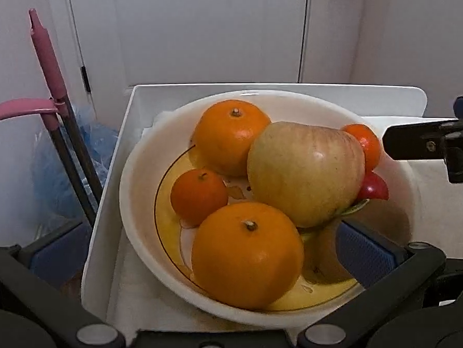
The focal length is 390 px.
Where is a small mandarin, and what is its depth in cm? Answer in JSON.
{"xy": [199, 196], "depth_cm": 24.1}
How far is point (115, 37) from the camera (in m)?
1.241
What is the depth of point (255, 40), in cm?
125.2
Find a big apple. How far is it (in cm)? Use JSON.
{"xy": [305, 173], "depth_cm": 21.5}
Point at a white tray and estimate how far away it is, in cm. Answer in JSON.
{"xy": [114, 191], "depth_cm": 24.3}
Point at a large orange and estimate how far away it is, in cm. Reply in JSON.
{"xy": [247, 256], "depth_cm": 18.5}
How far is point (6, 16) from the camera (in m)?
0.877
